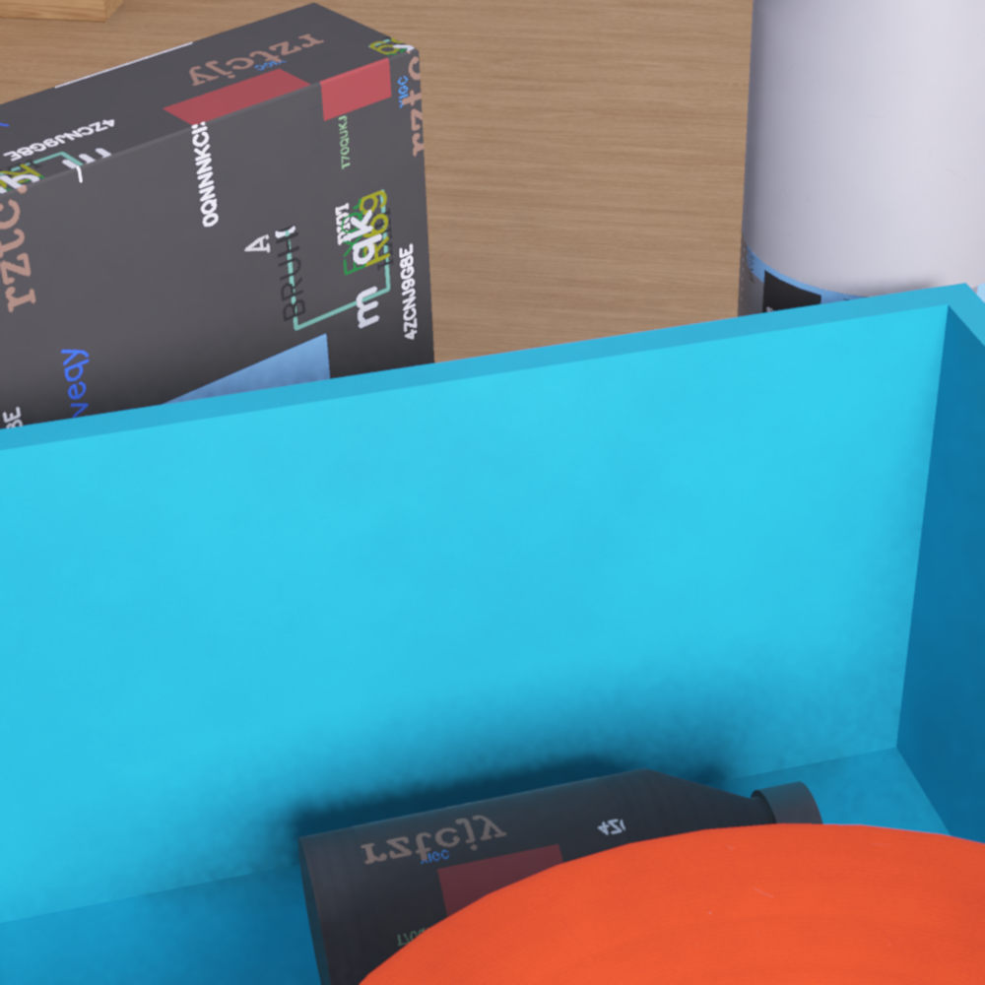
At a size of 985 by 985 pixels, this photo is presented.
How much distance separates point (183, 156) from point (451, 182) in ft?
6.372

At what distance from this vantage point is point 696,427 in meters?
0.572

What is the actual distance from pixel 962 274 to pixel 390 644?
0.664 feet

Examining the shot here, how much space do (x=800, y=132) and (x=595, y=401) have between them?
0.104 meters

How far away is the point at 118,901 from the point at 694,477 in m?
0.219

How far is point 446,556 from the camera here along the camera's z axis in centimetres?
57.5

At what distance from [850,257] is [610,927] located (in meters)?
0.231

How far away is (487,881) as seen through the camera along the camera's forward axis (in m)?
0.543

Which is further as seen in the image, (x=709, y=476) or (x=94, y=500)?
(x=709, y=476)

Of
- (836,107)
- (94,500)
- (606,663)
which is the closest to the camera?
(94,500)

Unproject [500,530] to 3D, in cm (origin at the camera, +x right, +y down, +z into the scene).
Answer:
(0.2, 1.1, 57.5)

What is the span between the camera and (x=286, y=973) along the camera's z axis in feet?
1.943

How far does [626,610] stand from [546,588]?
2.8 cm

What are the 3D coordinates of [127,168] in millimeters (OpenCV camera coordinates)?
(-107, -95, 592)

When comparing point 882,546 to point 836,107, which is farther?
point 882,546

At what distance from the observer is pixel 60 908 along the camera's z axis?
0.614 m

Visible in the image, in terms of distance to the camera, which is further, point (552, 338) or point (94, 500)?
point (552, 338)

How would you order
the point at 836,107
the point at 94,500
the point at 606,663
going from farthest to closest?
1. the point at 606,663
2. the point at 836,107
3. the point at 94,500

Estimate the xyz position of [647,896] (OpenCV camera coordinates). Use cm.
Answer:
(3.6, 9.4, 46.7)

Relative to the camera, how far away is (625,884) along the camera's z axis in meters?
0.470

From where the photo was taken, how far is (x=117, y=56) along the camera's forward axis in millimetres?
2882

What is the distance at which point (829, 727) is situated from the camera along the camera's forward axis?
65.2cm

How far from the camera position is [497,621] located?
593 millimetres
